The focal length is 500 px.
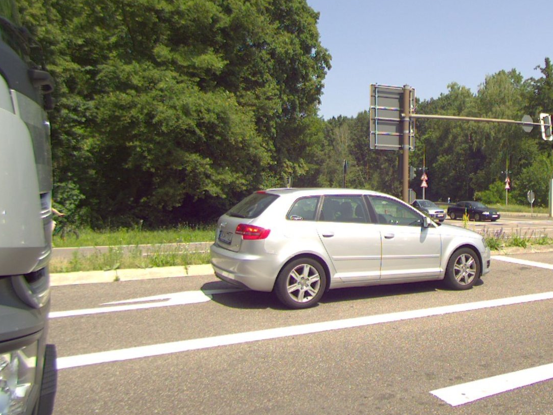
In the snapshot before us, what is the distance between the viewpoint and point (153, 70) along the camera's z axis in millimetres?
21561

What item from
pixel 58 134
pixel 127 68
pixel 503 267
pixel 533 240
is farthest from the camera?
pixel 58 134

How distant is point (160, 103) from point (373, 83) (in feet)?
30.6

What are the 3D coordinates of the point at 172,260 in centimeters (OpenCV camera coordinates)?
(-164, 82, 854)

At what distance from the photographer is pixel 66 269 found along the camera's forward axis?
309 inches

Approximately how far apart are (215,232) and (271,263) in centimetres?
117

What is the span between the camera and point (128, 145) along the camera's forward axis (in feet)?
73.6

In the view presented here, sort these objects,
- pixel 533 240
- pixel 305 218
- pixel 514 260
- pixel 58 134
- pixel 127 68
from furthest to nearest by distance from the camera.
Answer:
pixel 58 134 → pixel 127 68 → pixel 533 240 → pixel 514 260 → pixel 305 218

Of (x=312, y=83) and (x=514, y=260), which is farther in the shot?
(x=312, y=83)

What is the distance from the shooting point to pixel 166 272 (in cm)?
815

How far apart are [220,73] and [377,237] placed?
23.1 m

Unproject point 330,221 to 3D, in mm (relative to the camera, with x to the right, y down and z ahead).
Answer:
(678, 166, 6245)

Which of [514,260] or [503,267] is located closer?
[503,267]

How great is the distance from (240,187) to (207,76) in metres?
6.85

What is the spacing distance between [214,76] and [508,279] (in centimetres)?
2189

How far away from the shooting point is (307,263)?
611cm

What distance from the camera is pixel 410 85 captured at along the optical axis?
23.0 meters

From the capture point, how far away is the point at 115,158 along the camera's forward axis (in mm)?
26473

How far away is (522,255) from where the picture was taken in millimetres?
9886

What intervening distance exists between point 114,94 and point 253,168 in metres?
12.0

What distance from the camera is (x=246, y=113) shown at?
81.9 ft

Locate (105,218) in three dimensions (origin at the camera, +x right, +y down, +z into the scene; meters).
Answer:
(-7.81, 0.45, 25.14)

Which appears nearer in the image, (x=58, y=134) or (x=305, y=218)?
(x=305, y=218)
